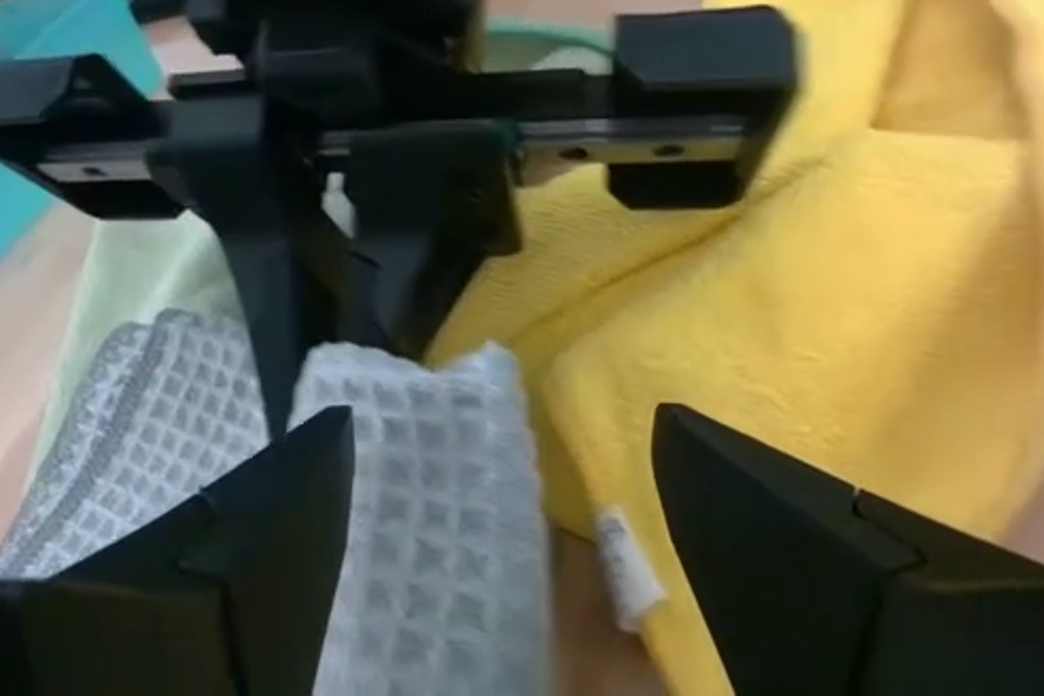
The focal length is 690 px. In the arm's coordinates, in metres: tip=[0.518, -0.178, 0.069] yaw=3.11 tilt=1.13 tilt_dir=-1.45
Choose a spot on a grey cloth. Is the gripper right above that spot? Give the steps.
Grey cloth: at (442, 618)
Spot straight below the gripper: (578, 598)
Gap right in the picture ≈ -0.019 m
Gap up in the picture ≈ -0.018 m
Picture right, in the arm's axes = (cos(yaw), sin(yaw)) = (cos(3.11), sin(3.11)) = (-1.000, 0.032)
Picture up, in the arm's axes = (-sin(yaw), cos(yaw)) = (-0.032, -1.000)
Move = gap right × picture right + gap up × picture up = -0.019 × (-1.000, 0.032) + (-0.018) × (-0.032, -1.000) = (0.020, 0.017) m
Target = tip + move = (0.518, -0.178) + (0.020, 0.017) = (0.538, -0.161) m
Distance to move = √(0.020² + 0.017²) = 0.026 m
Lined up (within 0.02 m)? 0.026 ≥ 0.02, so no
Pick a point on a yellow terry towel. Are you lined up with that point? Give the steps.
Yellow terry towel: at (871, 312)
Spot straight below the gripper: (578, 598)
Gap right in the picture ≈ 0.073 m
Gap up in the picture ≈ 0.039 m
Picture right, in the arm's axes = (cos(yaw), sin(yaw)) = (cos(3.11), sin(3.11)) = (-1.000, 0.032)
Picture up, in the arm's axes = (-sin(yaw), cos(yaw)) = (-0.032, -1.000)
Move = gap right × picture right + gap up × picture up = 0.073 × (-1.000, 0.032) + 0.039 × (-0.032, -1.000) = (-0.074, -0.037) m
Target = tip + move = (0.518, -0.178) + (-0.074, -0.037) = (0.444, -0.215) m
Distance to move = √((-0.074)² + (-0.037)²) = 0.083 m
Lined up (within 0.02 m)? 0.083 ≥ 0.02, so no
